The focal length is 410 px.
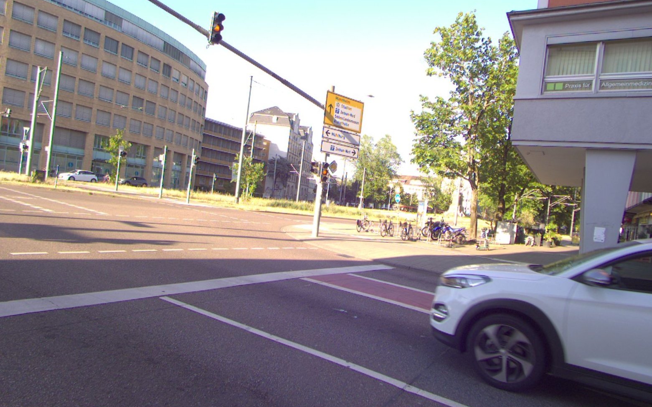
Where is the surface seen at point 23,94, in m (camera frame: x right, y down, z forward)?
(-39.12, -13.55, 54.40)

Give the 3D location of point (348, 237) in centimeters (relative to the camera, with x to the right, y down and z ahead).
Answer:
(112, 160, 2032)

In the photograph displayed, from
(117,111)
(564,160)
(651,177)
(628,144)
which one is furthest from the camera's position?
(117,111)

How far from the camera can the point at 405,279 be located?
10154 mm

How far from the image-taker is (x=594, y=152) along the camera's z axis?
12.4m

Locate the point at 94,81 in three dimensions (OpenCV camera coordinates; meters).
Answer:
(-33.67, -17.06, 60.77)

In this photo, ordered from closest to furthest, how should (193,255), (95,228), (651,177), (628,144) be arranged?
(193,255) < (95,228) < (628,144) < (651,177)

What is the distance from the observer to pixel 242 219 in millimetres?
21874

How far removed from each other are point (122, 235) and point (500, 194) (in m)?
31.2

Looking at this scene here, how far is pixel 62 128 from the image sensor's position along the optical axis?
58.6 m

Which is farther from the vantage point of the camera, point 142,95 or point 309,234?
point 142,95

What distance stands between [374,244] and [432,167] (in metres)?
11.0

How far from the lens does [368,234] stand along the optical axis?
23.9 m

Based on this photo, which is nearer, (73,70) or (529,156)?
(529,156)

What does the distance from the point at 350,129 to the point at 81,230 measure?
11013 millimetres

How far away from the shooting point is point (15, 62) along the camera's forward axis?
53.5m

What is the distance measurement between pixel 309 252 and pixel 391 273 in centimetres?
302

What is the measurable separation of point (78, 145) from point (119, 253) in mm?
61925

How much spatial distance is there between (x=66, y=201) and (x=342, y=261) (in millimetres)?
12793

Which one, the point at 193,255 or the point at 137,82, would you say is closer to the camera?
the point at 193,255

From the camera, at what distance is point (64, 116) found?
58.1 m

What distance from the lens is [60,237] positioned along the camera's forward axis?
8960mm

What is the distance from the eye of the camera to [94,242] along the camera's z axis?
8.89 meters
